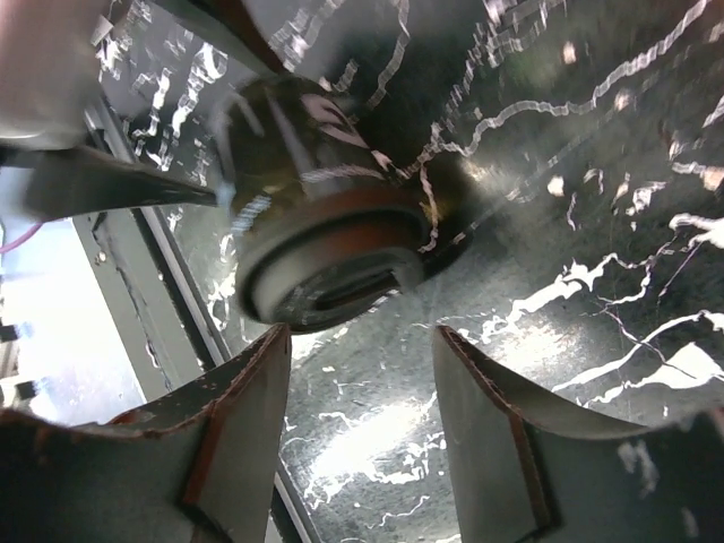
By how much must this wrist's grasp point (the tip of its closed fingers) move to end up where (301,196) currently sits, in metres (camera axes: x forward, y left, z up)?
(0.012, 0.022, 0.048)

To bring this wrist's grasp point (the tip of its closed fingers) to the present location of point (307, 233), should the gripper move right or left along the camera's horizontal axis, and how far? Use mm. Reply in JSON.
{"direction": "left", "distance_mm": 19}

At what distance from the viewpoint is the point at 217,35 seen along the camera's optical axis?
0.197m

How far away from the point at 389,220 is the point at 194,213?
22.6 cm

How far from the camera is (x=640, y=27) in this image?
0.490ft

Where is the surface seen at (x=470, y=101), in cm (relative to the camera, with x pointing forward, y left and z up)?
(19.1, -4.5, 7.6)

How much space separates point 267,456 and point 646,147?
0.158m

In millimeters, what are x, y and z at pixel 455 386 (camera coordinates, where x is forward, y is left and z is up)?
(109, -22, -27)

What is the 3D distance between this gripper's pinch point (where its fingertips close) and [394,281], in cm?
5.4

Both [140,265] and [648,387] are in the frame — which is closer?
[648,387]

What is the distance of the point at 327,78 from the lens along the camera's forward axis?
0.785 feet

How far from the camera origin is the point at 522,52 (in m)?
0.175

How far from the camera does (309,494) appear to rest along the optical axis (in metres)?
0.303

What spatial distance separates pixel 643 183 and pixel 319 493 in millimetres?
262

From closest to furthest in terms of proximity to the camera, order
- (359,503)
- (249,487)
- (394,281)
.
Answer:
(249,487) → (394,281) → (359,503)

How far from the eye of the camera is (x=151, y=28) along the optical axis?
344 millimetres

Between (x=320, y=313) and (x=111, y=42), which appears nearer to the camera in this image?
(x=320, y=313)

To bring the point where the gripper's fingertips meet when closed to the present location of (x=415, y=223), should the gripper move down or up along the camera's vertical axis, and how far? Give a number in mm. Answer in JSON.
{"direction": "up", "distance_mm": 41}

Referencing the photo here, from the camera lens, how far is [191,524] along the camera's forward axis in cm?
6.8

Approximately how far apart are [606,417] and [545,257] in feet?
0.383

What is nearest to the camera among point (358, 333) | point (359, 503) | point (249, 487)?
point (249, 487)

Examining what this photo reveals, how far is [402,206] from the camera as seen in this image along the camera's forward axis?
0.168m

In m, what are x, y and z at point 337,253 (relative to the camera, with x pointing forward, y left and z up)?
(0.158, 0.010, 0.008)

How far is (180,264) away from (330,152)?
0.810 feet

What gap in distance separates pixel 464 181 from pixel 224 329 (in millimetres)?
225

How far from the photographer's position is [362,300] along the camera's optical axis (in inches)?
7.84

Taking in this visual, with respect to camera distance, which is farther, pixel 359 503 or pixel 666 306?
pixel 359 503
